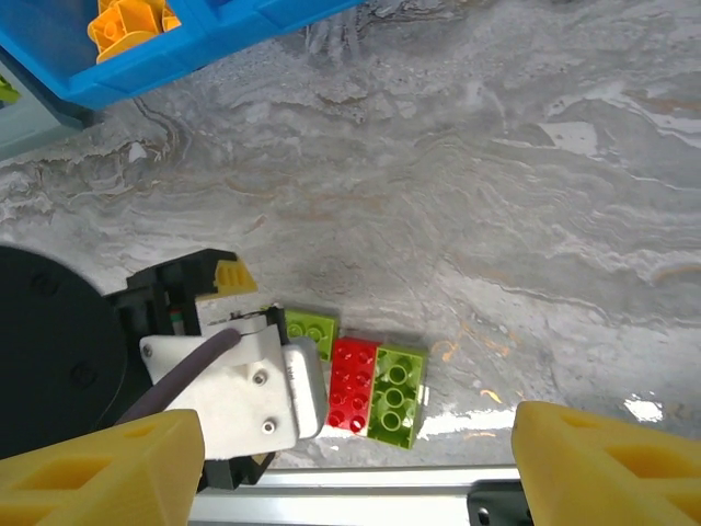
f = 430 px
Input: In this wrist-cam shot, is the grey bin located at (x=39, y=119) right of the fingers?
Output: Nope
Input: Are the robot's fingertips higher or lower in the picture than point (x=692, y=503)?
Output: Higher
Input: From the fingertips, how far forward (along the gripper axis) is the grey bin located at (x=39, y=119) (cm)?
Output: 31.2
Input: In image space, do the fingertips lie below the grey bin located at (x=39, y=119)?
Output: Yep
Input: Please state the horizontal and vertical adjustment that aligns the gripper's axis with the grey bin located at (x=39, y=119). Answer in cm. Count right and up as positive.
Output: (-26.7, 2.9)
